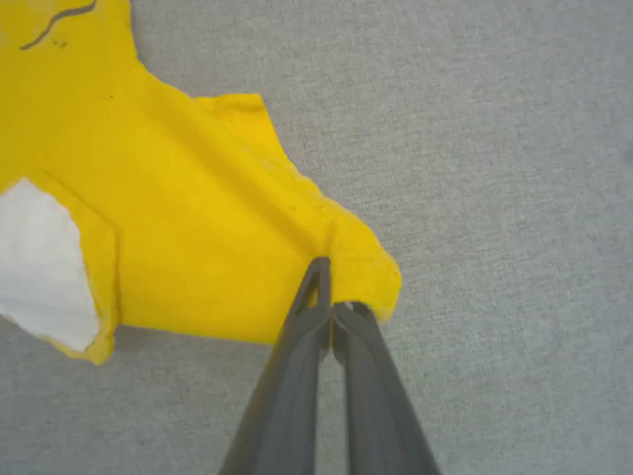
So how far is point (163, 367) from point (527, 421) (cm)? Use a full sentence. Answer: The vector from point (163, 367) to point (527, 421) has a length of 17 cm.
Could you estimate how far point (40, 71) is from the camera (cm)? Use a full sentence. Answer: Measured from the camera, point (40, 71) is 16 cm away.
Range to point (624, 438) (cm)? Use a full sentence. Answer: The distance between the lens and point (624, 438) is 15 cm.
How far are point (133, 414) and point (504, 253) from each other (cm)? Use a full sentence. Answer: From point (133, 414) to point (504, 253) it is 19 cm.
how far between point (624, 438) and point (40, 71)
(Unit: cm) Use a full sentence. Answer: Measured in 3D, the distance from point (624, 438) to point (40, 71) is 35 cm.
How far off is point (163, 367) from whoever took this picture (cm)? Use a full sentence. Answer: In camera coordinates, point (163, 367) has a depth of 15 cm.
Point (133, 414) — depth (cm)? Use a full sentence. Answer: From the lens, point (133, 414) is about 15 cm away.
